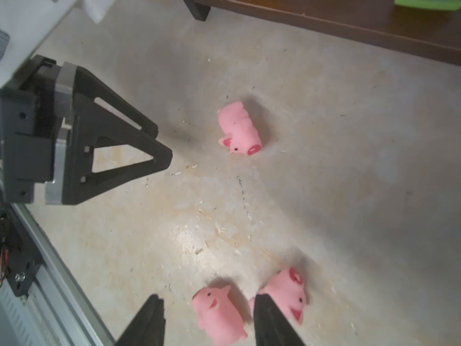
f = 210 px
Prompt: How much should the hand move up or down, in its own frame, to line up with the pink pig at <219, 319>?
Response: 3.3 in down

Prompt: how much further forward from the jaw tips to the pink pig at <219, 319>
Response: approximately 1.6 in

